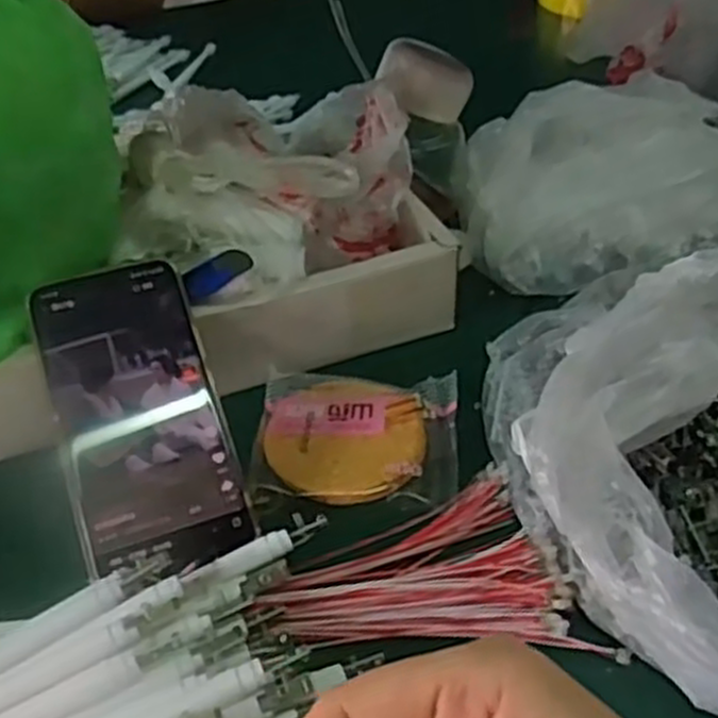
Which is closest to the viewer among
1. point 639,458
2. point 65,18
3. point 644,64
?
point 65,18

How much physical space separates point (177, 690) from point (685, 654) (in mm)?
196

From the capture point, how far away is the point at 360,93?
571 millimetres

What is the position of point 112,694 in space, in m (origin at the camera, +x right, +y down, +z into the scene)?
(-0.094, 0.128, 0.329)

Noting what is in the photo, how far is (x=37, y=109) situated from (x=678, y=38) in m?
0.55

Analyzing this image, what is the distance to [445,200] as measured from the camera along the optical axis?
2.160 feet

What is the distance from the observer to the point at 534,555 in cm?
38.7

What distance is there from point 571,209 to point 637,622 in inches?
11.96

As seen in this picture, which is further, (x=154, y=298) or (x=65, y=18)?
(x=154, y=298)

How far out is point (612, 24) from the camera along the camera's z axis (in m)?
0.78

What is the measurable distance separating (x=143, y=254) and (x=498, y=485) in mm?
232

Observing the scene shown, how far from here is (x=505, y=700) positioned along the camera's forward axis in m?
0.17

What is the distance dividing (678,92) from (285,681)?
20.93 inches

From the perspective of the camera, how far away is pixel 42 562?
0.41 metres

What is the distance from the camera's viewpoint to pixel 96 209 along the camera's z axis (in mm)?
454

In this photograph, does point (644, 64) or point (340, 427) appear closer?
point (340, 427)

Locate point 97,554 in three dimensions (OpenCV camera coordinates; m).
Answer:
(-0.119, 0.089, 0.390)

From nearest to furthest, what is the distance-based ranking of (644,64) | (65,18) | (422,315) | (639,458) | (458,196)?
(65,18)
(639,458)
(422,315)
(458,196)
(644,64)

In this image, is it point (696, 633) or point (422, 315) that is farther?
point (422, 315)

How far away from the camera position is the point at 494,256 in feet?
1.86

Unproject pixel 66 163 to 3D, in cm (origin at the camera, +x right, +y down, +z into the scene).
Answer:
(-13.9, -9.3, 40.0)

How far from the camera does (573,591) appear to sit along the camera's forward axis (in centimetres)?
37.4

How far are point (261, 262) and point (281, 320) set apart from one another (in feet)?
0.12
